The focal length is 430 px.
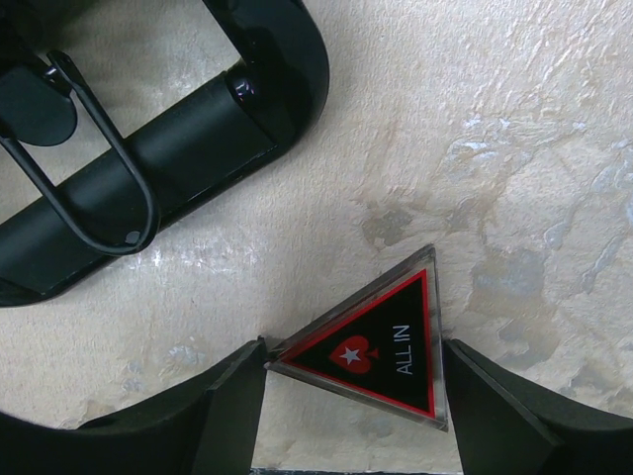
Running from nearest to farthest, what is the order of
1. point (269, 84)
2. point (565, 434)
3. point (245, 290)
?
point (565, 434), point (269, 84), point (245, 290)

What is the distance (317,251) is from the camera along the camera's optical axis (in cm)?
14.2

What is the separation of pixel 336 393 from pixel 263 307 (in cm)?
4.0

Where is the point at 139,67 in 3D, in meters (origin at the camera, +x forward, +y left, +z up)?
(0.129, 0.050, 0.049)

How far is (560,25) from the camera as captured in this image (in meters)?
0.11

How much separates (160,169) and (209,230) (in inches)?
1.26

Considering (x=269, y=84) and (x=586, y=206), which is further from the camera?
(x=586, y=206)

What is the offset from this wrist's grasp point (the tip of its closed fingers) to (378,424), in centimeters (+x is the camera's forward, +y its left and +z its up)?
(1.7, -1.0, -3.4)

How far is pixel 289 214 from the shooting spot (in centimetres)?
13.9

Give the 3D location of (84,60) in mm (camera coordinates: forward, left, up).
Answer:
(130, 66, 51)

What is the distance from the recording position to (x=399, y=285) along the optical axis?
0.14 meters

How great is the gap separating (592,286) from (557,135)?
0.05m

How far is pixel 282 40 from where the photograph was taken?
100 mm

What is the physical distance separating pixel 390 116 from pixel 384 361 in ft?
0.26

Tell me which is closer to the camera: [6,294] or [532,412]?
[532,412]

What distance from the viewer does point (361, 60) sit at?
122 mm

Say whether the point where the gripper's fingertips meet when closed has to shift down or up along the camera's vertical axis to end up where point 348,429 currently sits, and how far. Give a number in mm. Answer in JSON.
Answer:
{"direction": "down", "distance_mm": 37}

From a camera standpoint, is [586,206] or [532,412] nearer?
[532,412]

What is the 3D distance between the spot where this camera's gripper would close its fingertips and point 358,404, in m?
0.03

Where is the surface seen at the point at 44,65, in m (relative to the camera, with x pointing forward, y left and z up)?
(0.111, 0.066, 0.042)

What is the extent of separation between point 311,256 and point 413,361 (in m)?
0.05

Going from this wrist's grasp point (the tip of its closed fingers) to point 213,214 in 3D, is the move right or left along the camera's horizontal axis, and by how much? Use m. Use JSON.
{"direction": "left", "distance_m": 0.046}

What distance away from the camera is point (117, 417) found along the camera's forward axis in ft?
0.26

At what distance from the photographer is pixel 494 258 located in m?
0.14

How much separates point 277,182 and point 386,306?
5.3cm

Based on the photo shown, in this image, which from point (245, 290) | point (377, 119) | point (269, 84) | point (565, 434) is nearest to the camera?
point (565, 434)

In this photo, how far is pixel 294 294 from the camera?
14.8 centimetres
